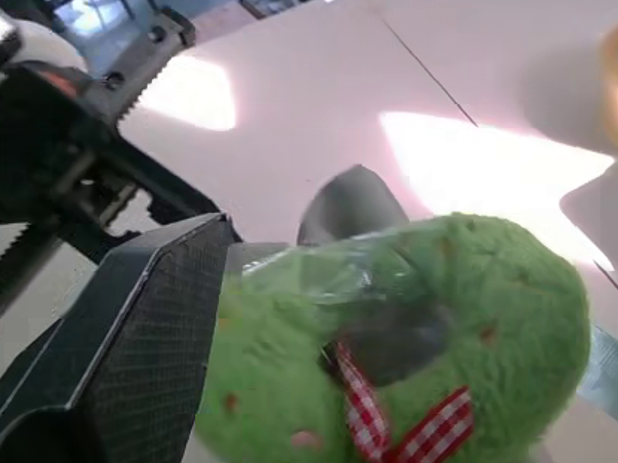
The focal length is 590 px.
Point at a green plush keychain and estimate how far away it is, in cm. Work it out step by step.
Position in the image: (453, 314)
Edge pixels: (207, 443), (578, 275)
Size in the image = √((578 − 207)² + (443 − 275)²) = 407 px
Real size ≈ 8.9 cm
Depth = focal length × real size ÷ size in the image = 590 × 8.9 ÷ 407 = 12.9 cm
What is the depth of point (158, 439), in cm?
7.1
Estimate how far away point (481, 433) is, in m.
0.12
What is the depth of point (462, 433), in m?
0.12
